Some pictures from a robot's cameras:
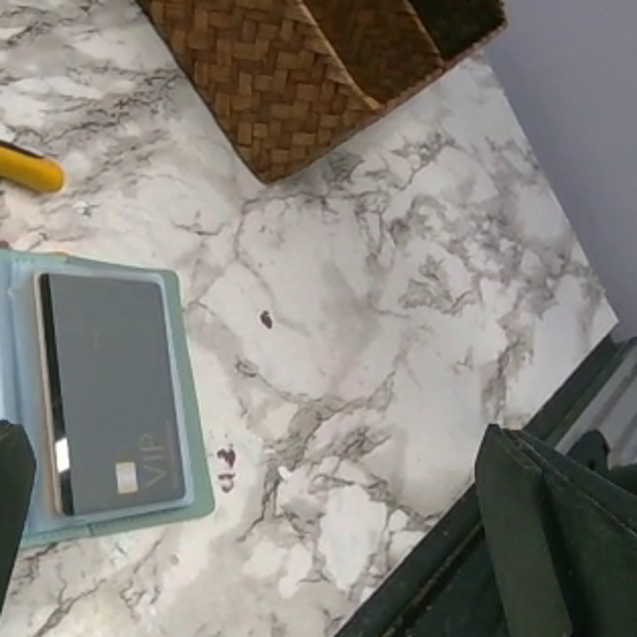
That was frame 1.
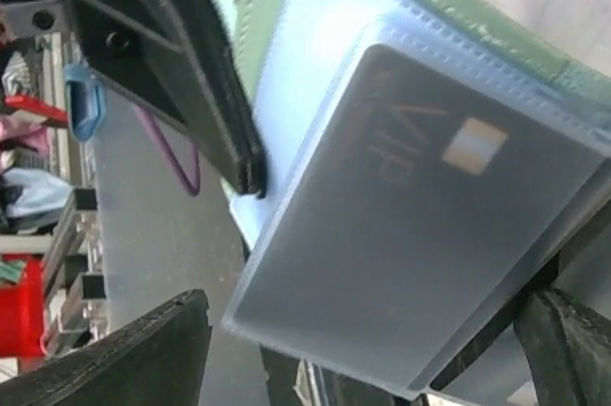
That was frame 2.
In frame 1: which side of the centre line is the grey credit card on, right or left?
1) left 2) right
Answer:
1
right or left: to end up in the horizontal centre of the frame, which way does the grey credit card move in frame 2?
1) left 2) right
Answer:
1
